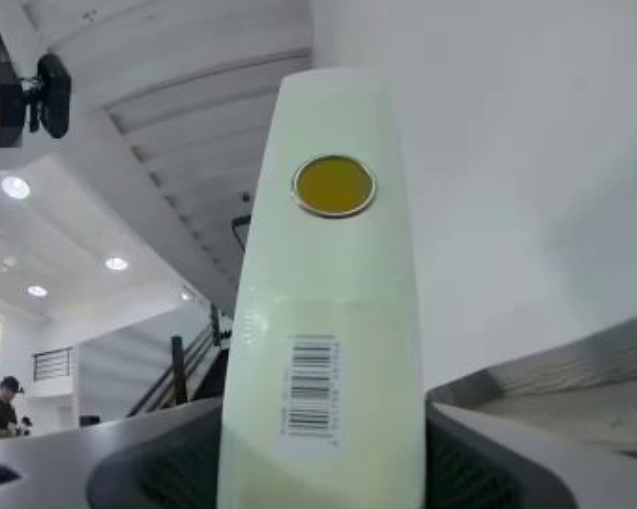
**Question:** Less than 2 m from the camera: is that where pixel <132, 382> is?
**Answer:** no

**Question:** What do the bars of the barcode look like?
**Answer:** They are dark parallel lines of varying thickness on a pale background.

**Question:** Give the depth of pixel <441, 418> relative to the camera.
**Answer:** From the viewpoint of this photo, pixel <441, 418> is 0.07 m away.

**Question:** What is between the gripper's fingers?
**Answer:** A tall pale green package

**Question:** Give the depth of the yellow round sticker seen at <334, 186> relative to the camera.
**Answer:** The depth at the yellow round sticker seen at <334, 186> is 0.10 m.

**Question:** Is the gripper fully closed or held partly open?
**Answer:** Partly open, around an object

